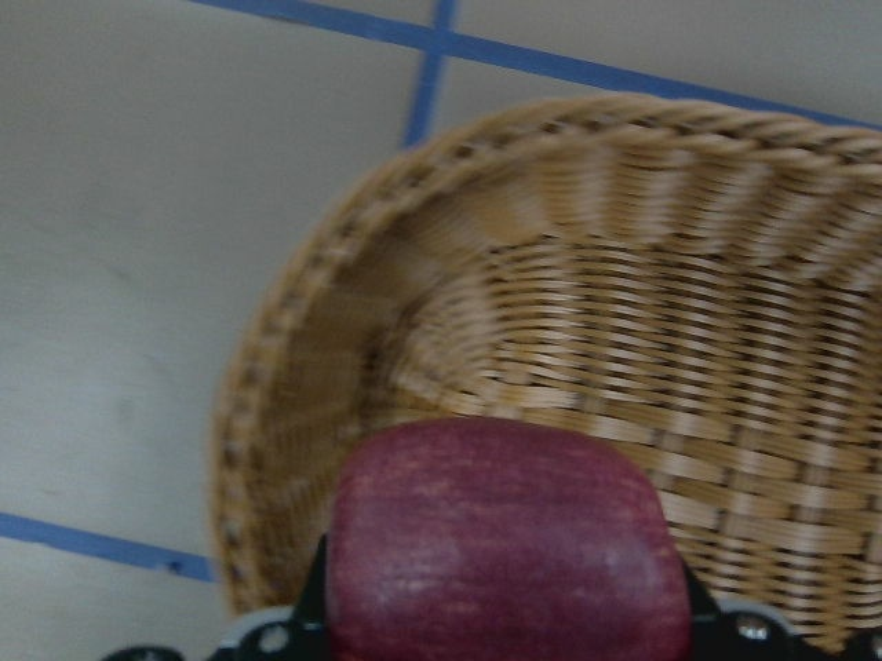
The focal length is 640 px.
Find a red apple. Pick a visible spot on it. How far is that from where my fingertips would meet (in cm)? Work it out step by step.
Where the fingertips would meet: pixel (490, 561), depth ≈ 16.0 cm
Red apple: pixel (491, 540), depth ≈ 12.1 cm
Ahead = object depth - fingertip depth = 12.1 - 16.0 = -3.9 cm
Right of the fingertips ≈ -0.3 cm
Down from the fingertips ≈ -1.8 cm
Straight-line distance = sqrt(ahead^2 + right^2 + down^2) = sqrt((-3.9)^2 + (-0.3)^2 + (-1.8)^2) = 4.3 cm
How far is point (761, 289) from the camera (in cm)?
25.4
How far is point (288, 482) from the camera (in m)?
0.231
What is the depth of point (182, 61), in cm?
26.8
